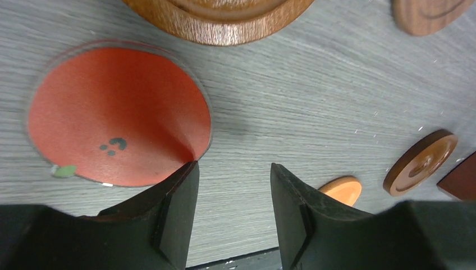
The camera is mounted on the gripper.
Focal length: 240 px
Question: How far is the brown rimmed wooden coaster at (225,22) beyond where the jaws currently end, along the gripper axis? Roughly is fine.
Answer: ~2 centimeters

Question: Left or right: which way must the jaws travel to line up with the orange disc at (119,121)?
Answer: left

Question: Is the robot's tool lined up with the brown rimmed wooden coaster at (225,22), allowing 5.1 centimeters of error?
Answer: no

